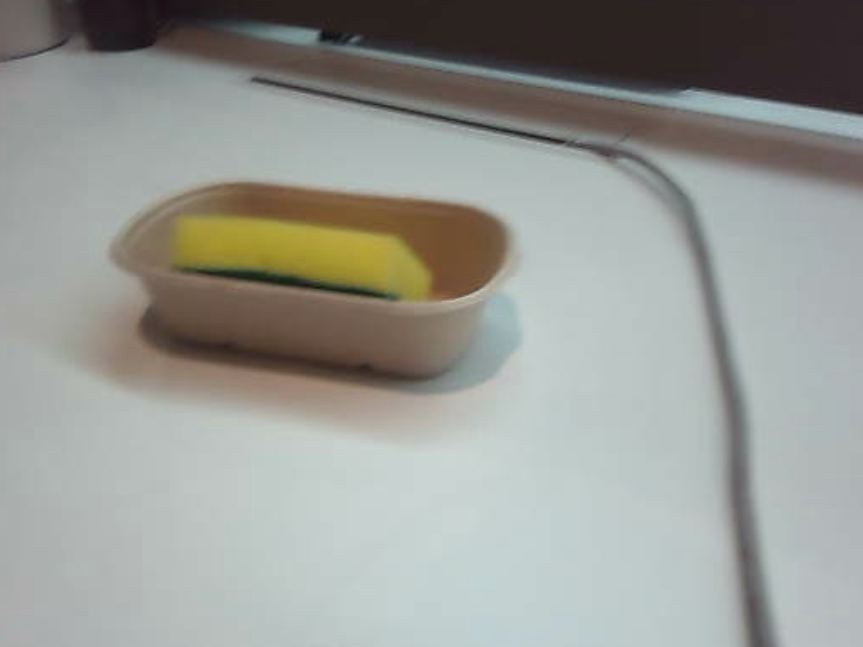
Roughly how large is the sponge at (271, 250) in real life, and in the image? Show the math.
Physical size ~ 12.1 cm
Edge pixels: (175, 238), (428, 271)
Size in the image = sqrt((428 - 175)**2 + (271 - 238)**2) = 255 px
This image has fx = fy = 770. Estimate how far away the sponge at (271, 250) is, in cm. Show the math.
Distance = focal length * physical size / size in the image = 770 * 12.1 / 255 = 36.5 cm
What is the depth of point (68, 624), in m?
0.250
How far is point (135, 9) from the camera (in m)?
0.844
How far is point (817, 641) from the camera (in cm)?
24.3
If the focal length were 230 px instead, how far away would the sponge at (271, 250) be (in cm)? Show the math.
Distance = focal length * physical size / size in the image = 230 * 12.1 / 255 = 10.9 cm
